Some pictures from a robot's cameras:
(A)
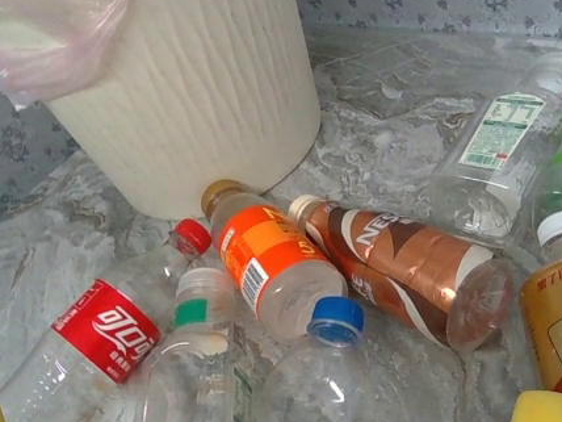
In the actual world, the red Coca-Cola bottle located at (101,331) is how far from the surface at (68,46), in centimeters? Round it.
about 19 centimeters
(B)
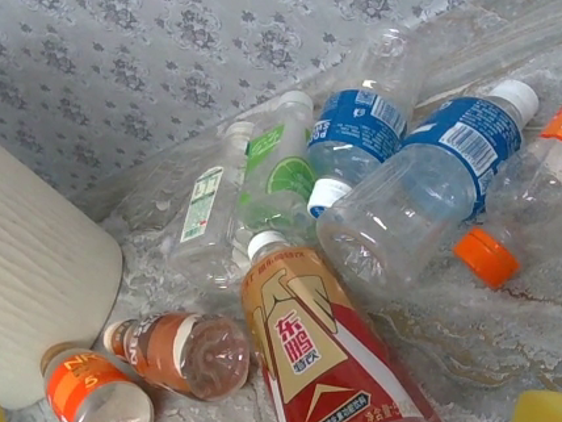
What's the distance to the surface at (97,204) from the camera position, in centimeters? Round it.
about 71 centimeters
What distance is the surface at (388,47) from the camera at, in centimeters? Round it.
about 39 centimeters
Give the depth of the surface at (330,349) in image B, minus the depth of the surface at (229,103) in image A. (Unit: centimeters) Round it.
-14 centimeters
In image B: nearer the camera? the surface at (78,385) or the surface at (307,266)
the surface at (307,266)
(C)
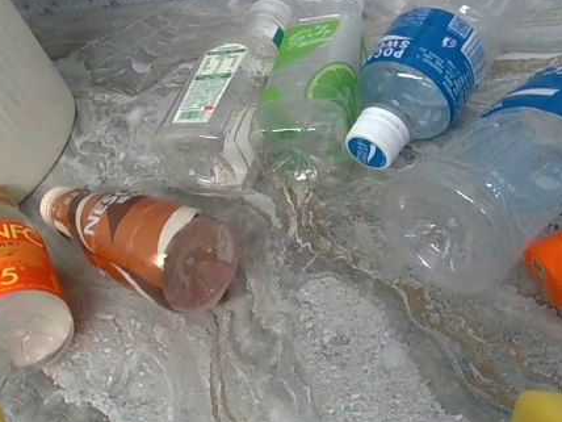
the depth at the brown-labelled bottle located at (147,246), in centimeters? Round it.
about 26 centimeters
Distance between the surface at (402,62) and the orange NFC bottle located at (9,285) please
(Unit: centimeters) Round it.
about 25 centimeters
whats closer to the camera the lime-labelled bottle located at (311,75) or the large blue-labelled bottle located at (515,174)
the large blue-labelled bottle
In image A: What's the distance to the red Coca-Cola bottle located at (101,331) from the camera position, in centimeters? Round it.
about 33 centimeters
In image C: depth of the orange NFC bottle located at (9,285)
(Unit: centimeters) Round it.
about 28 centimeters
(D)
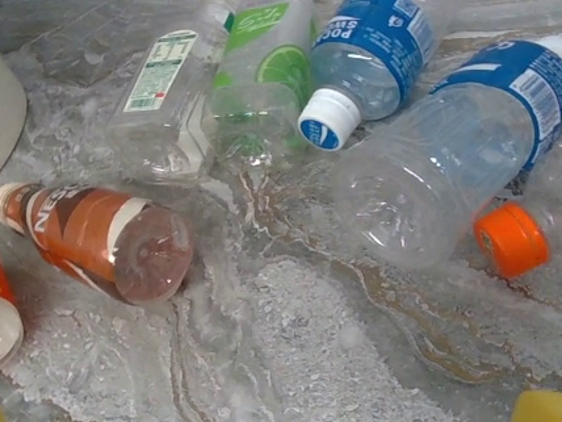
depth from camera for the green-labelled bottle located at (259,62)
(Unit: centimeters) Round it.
about 30 centimeters
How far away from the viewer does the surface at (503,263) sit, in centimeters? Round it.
about 23 centimeters
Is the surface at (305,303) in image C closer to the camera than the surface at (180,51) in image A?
yes
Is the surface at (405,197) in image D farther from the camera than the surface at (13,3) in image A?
no
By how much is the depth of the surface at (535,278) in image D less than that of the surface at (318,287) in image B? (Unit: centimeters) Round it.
4 centimeters
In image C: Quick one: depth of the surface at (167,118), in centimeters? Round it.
about 32 centimeters
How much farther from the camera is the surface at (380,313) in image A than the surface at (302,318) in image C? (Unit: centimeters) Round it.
6 centimeters
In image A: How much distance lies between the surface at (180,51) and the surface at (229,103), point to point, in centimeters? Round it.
about 6 centimeters
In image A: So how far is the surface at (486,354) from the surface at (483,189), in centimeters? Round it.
about 10 centimeters
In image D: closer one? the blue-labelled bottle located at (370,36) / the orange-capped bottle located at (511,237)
the orange-capped bottle
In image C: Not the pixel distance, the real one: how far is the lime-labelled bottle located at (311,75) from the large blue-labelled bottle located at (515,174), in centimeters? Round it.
about 14 centimeters
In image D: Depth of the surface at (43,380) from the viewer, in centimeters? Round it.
about 29 centimeters
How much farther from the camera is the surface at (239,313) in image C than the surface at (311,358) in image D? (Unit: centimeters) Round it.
4 centimeters
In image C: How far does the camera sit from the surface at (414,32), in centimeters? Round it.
about 29 centimeters
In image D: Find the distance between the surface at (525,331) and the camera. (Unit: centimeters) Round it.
about 23 centimeters
